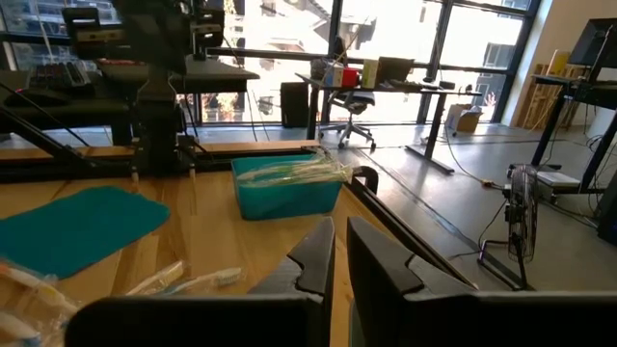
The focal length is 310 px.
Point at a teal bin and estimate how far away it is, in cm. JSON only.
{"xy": [280, 201], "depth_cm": 52.4}
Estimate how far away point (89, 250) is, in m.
0.42
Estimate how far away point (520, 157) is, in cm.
367.7
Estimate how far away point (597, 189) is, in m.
2.65
